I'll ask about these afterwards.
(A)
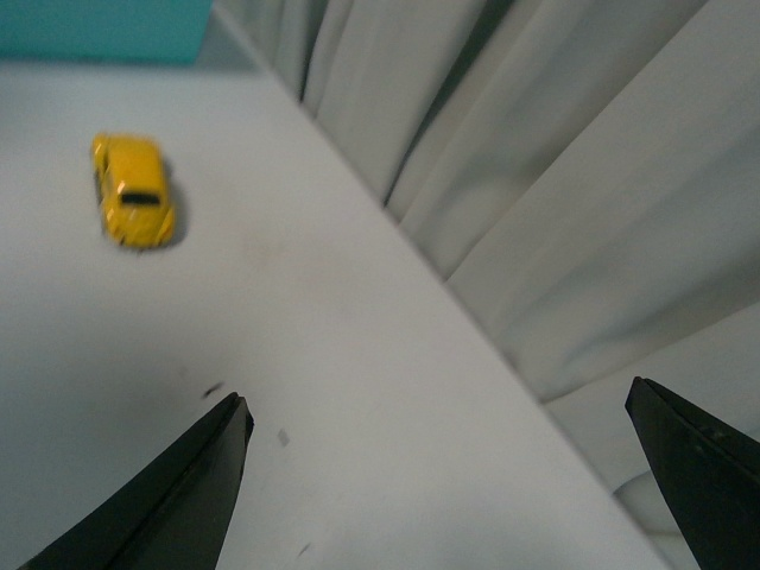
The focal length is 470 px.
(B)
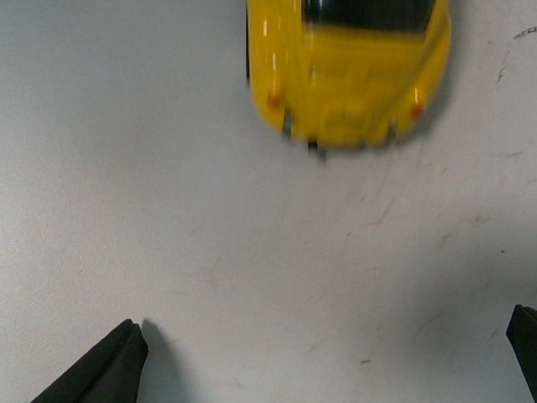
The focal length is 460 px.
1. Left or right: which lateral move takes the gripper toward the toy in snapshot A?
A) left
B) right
A
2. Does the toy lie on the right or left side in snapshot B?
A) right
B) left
A
